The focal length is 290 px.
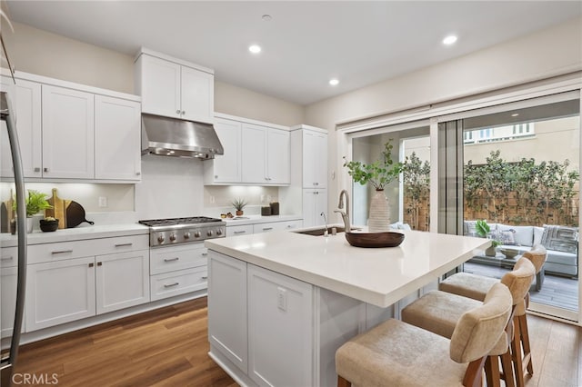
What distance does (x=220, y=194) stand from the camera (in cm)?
437

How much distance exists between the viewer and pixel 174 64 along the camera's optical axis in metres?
3.49

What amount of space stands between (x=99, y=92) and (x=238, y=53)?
5.05 ft

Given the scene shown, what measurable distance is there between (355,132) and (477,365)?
410cm

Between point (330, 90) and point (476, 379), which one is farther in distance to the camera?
point (330, 90)

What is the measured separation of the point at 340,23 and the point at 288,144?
88.9 inches

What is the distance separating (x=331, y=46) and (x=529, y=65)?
6.71ft

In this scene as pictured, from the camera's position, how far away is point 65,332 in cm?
265

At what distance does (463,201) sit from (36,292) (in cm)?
449

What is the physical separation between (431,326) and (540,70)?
2.96m

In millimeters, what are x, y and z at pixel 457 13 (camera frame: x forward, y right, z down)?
(2682, 1520, -1644)

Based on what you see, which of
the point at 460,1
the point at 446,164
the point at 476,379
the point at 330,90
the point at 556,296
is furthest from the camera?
the point at 330,90

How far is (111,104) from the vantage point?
311 centimetres

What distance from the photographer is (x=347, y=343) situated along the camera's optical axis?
1282 mm

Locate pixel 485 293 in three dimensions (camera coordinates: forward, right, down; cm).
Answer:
(192, 127, 65)

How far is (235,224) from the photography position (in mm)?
3791

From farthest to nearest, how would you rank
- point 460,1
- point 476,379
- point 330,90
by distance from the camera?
point 330,90
point 460,1
point 476,379

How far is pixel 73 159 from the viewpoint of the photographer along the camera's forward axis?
2877mm

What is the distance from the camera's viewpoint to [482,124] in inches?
137

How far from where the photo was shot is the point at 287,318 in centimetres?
152

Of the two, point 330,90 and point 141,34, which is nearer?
point 141,34

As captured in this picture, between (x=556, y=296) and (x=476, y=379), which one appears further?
(x=556, y=296)

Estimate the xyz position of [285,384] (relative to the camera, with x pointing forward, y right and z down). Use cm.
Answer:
(153, -3, 100)
